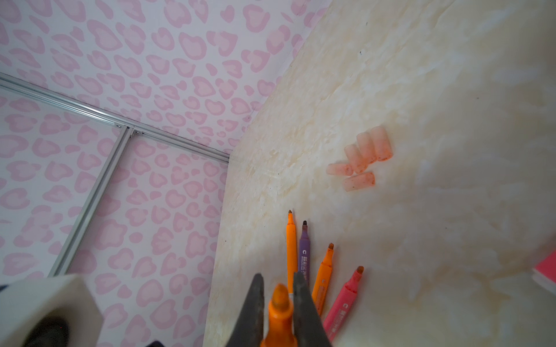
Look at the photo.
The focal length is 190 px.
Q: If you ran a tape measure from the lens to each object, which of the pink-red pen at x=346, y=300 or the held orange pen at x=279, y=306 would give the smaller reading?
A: The held orange pen
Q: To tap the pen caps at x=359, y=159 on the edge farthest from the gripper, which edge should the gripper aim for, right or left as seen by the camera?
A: Right
